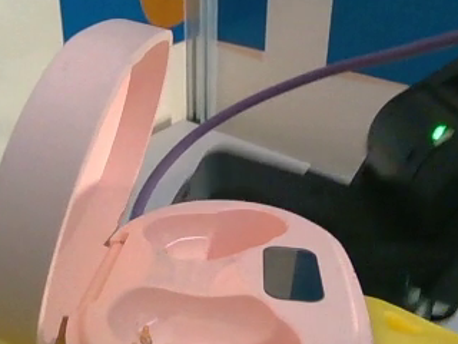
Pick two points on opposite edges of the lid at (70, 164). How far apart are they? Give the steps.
Real size ≈ 4.4 cm
Edge pixels: (3, 339), (126, 21)
Apparent size = √((126 - 3)² + (339 - 21)²) = 341 px
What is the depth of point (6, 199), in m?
0.06
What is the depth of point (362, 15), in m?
0.80
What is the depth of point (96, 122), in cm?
6.4
